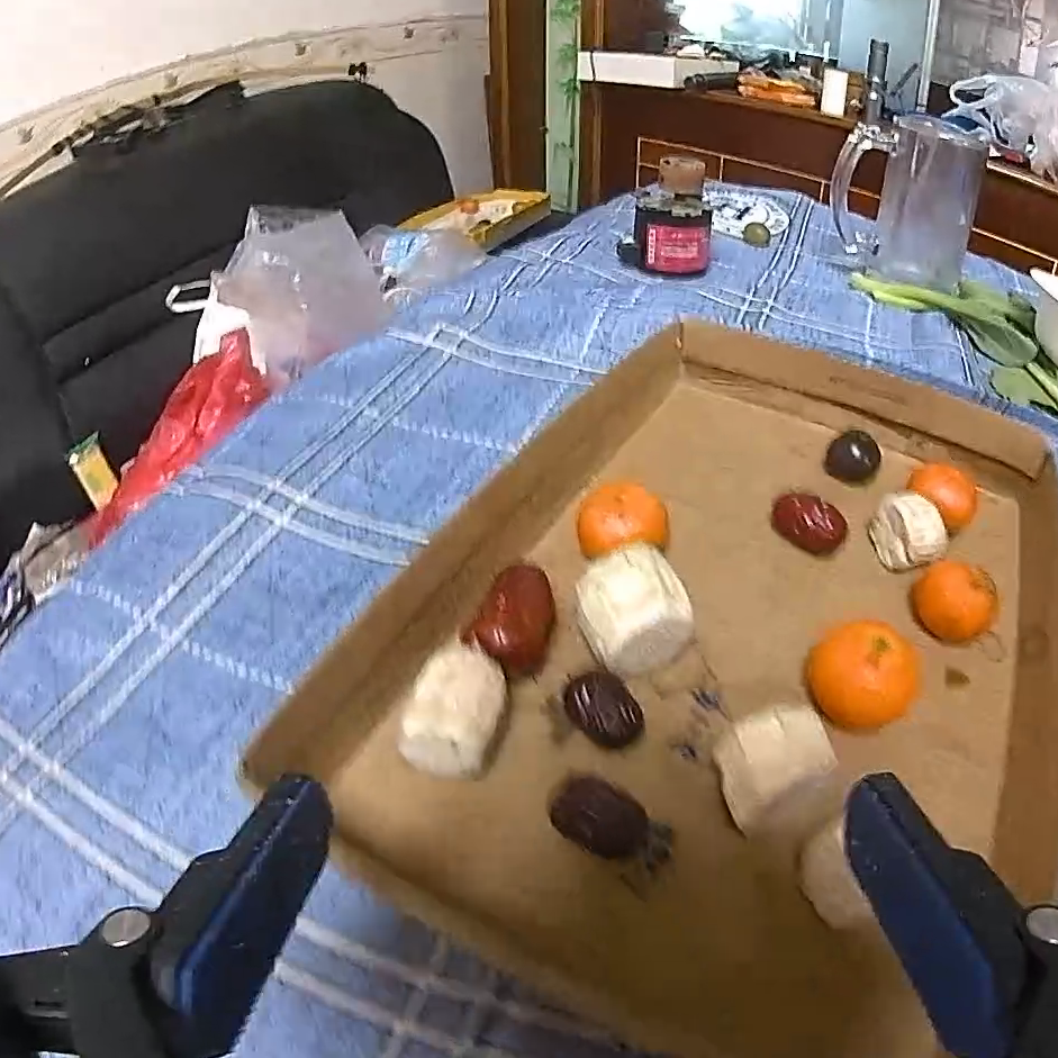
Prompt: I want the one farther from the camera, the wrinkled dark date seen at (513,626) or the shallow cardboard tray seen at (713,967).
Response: the wrinkled dark date

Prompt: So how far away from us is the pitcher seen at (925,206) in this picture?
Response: 42.9 centimeters

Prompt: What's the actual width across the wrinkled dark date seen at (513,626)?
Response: 2.4 centimeters

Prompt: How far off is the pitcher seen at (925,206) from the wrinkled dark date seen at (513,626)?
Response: 47.0 centimeters

